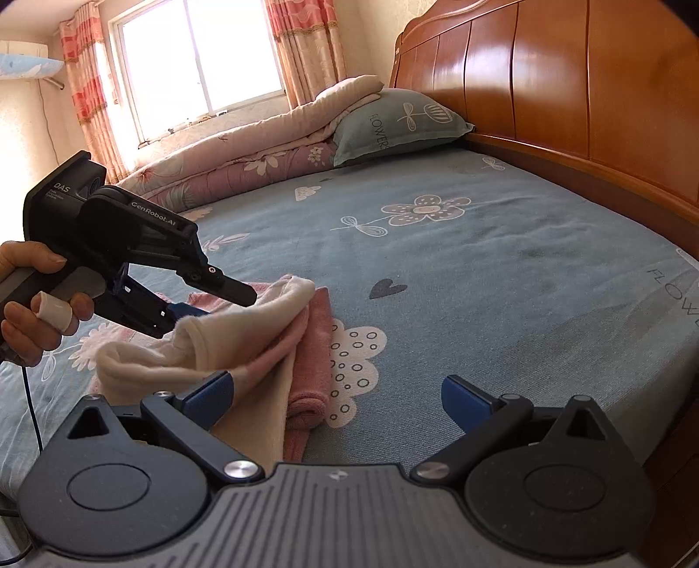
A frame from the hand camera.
Prompt: Point (178, 95) and point (340, 200): distance (feet)? A rough figure will do. Use a full sentence.
Response: Between point (178, 95) and point (340, 200), the distance is 8 ft.

Prompt: Could you work out the distance between point (302, 238) and point (195, 106) (feet)? A rough figure will do. Use a full sentence.
Response: A string stretched from point (302, 238) to point (195, 106) would measure 9 ft.

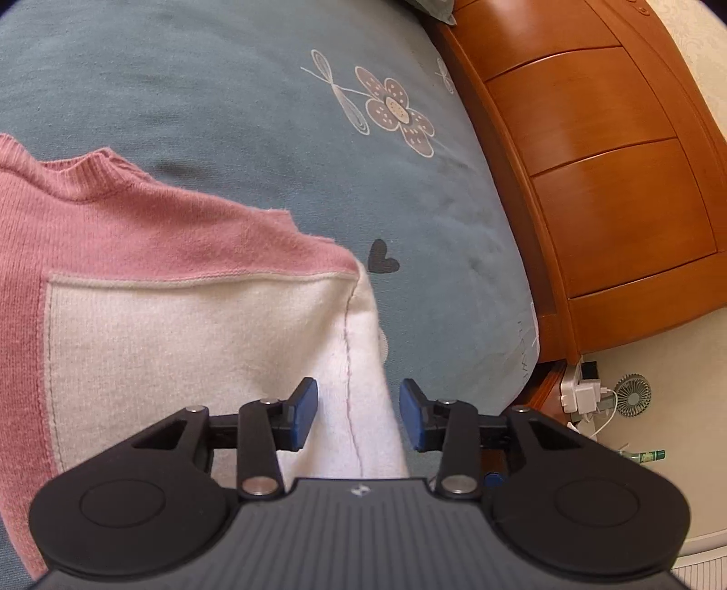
Prompt: Point (357, 518) and point (629, 324): distance (feet)? A rough figure will do. Use a full sentence.
Response: Between point (357, 518) and point (629, 324), the distance is 2 ft.

Prompt: Could you work out the distance between point (307, 580) and point (567, 97) (feet)? A rough figure will do. Use a full sentence.
Response: A string stretched from point (307, 580) to point (567, 97) would measure 3 ft.

